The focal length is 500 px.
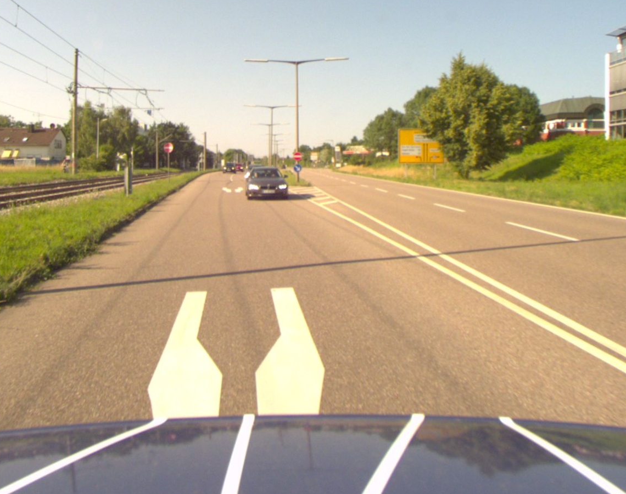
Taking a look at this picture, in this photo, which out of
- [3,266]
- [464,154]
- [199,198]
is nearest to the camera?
[3,266]

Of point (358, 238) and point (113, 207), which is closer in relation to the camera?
point (358, 238)

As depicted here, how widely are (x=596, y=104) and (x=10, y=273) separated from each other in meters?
80.1

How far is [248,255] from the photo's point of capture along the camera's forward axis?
9.31m

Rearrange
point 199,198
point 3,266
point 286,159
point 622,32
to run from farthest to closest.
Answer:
1. point 622,32
2. point 286,159
3. point 199,198
4. point 3,266

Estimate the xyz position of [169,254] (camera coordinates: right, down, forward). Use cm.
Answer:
(-283, 13, 960)

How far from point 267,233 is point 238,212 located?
4845mm

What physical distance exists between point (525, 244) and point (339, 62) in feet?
88.0

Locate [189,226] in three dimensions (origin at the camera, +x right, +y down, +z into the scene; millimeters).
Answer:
(-3468, -567, 13547)

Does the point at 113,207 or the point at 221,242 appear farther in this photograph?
the point at 113,207

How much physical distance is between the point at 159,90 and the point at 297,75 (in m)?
12.3

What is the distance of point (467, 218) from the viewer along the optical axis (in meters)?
15.6

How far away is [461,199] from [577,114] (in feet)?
190

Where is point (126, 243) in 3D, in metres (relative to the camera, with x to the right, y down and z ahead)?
(-4.23, -0.08, 10.92)

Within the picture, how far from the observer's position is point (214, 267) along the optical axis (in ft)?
27.3

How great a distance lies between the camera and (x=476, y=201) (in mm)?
22211

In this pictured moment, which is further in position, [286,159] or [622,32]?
[622,32]

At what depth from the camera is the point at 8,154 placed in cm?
6943

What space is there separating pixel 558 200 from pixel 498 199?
2.56 meters

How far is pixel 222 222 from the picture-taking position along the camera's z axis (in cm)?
1424

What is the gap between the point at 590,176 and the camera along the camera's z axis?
116 ft

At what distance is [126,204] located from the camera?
1714 cm

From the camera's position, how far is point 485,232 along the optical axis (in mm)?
12722
